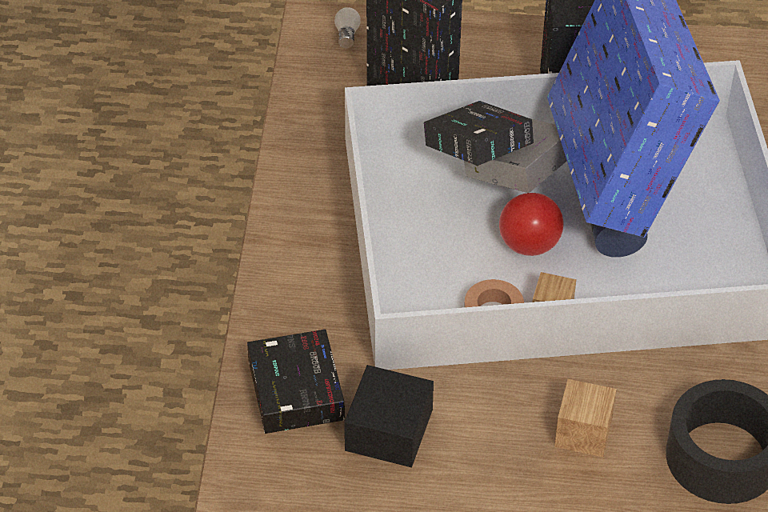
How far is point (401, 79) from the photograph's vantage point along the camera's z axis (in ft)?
6.880

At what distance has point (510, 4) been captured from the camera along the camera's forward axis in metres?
3.654

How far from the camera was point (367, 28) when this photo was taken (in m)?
2.083

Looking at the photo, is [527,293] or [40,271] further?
[40,271]

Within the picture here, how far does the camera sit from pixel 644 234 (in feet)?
6.195

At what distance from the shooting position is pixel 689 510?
5.926ft

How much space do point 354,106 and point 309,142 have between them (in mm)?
70

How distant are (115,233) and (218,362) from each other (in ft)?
1.036

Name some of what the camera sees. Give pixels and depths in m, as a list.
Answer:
- box (295, 381): 1.862 m

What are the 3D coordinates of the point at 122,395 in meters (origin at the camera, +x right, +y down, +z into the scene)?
(-0.390, 0.209, 3.075)

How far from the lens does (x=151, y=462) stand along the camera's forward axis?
2.996 metres

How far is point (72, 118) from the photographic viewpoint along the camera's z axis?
3460 mm

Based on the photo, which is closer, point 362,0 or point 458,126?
point 458,126

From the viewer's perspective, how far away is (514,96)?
6.803 ft

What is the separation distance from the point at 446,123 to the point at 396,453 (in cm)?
35.2

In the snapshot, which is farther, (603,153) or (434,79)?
(434,79)

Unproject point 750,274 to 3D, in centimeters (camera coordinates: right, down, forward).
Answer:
(35.4, 1.7, 198.4)

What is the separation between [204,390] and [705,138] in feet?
3.907
